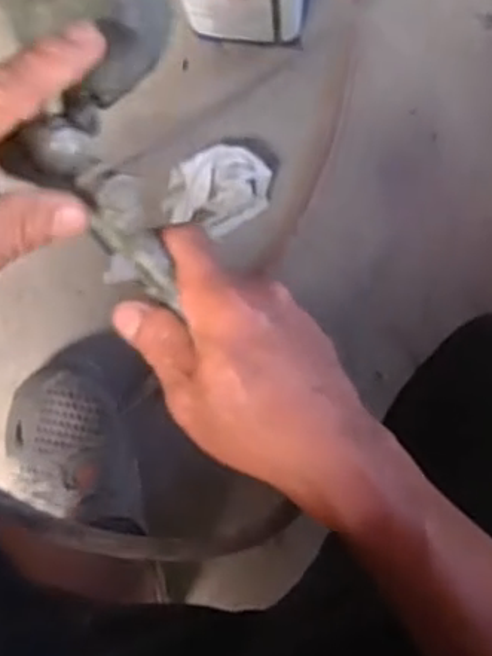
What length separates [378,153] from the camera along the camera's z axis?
812mm

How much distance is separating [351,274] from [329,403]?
435 mm

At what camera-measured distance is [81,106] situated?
1.450ft

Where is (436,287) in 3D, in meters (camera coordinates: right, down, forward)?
(0.180, -0.037, 0.781)

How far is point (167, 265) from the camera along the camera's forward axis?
1.295 ft

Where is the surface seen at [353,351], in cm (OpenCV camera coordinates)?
(10.2, 2.3, 78.5)

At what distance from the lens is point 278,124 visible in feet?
2.670

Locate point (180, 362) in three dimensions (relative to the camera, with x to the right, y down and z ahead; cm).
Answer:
(-2.8, 1.6, 38.8)

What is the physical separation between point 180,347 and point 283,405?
0.057 metres

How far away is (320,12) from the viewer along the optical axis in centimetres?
80.8

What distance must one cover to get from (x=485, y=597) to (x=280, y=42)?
0.584 meters

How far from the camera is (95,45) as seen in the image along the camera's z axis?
1.078ft

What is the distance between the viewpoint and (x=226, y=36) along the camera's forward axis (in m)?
0.784

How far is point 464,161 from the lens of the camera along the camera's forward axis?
81.4 centimetres

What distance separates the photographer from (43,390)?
758mm
